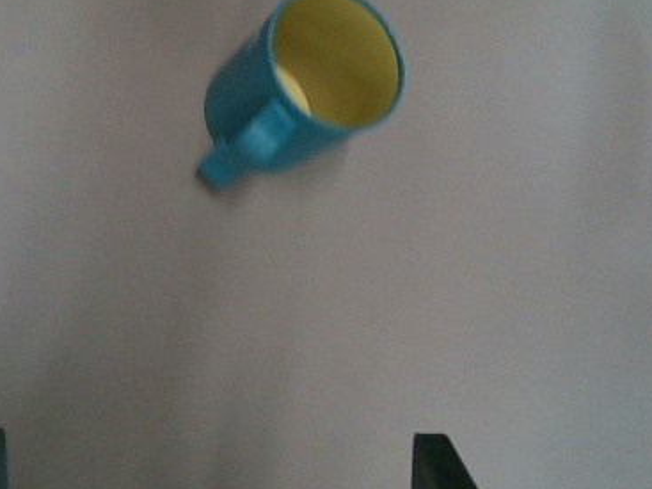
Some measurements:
**how far left right up down to get on the cup
Use centimetres. No need to be exact.**
right: 4 and up: 10

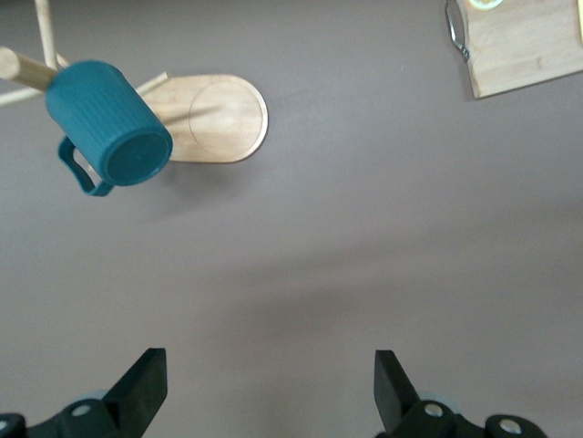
**how far left right up down to get on the cup near [108, 124]
Use centimetres. No need to be exact.**
left: 15 and up: 14

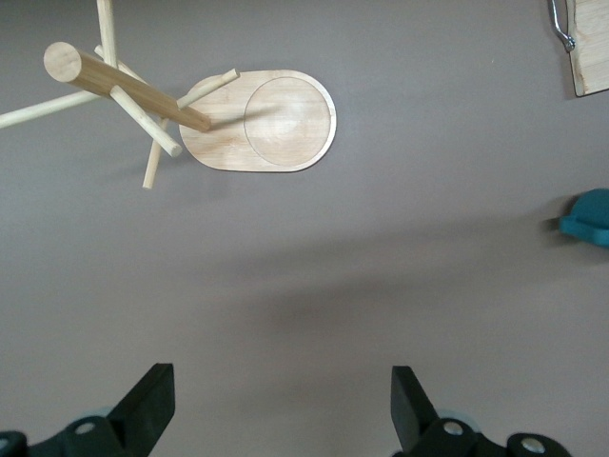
**how far left right up down to get on the rack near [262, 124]
Use centimetres. No need to be exact.**
left: 5 and up: 18

